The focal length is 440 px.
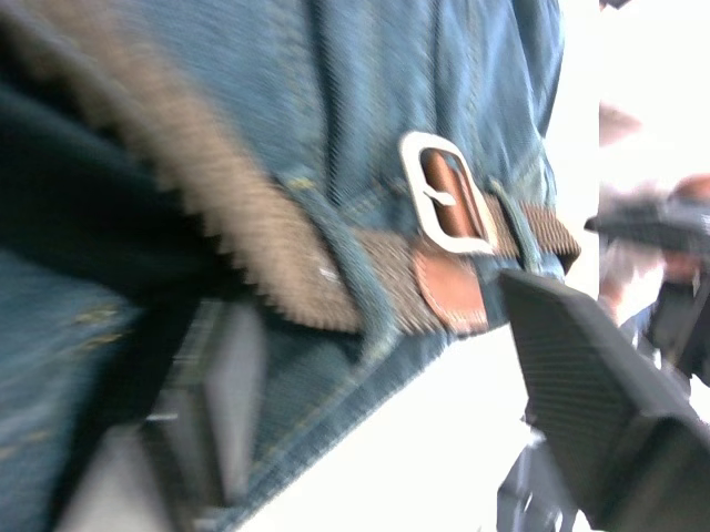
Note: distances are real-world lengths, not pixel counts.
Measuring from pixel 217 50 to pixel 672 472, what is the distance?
0.101 metres

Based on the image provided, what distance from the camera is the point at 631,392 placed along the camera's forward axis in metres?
0.060

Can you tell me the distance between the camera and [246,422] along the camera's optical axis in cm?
7.4

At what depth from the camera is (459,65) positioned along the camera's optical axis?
0.169 m

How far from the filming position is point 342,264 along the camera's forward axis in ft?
0.317

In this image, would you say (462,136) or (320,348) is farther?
(462,136)

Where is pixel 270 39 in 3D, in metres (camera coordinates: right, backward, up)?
(-0.018, -0.095, 0.049)

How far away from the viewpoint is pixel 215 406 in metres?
0.063

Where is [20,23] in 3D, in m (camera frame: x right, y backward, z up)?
(-0.049, -0.065, 0.036)

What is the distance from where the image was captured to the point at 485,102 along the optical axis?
19.3 cm

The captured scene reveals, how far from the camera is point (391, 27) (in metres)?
0.131

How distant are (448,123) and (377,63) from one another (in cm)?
4.6

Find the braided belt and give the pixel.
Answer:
[221, 221]

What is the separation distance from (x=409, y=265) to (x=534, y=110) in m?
0.166

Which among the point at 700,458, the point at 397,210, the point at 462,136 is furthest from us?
the point at 462,136

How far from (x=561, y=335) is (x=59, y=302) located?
0.081 meters

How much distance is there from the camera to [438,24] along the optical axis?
0.155 metres

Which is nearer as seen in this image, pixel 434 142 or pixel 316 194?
pixel 316 194
